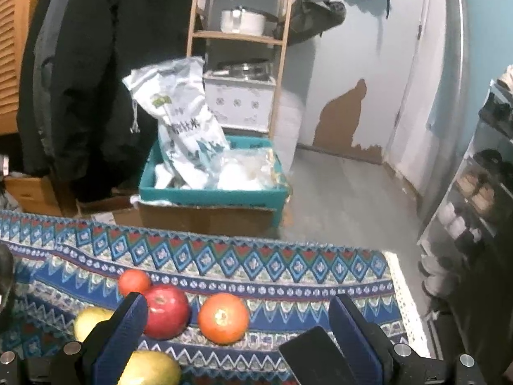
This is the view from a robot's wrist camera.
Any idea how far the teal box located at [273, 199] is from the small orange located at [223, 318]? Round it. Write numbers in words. thirty-seven centimetres
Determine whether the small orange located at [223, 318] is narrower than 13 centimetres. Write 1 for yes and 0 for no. 1
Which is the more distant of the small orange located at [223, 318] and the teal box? the teal box
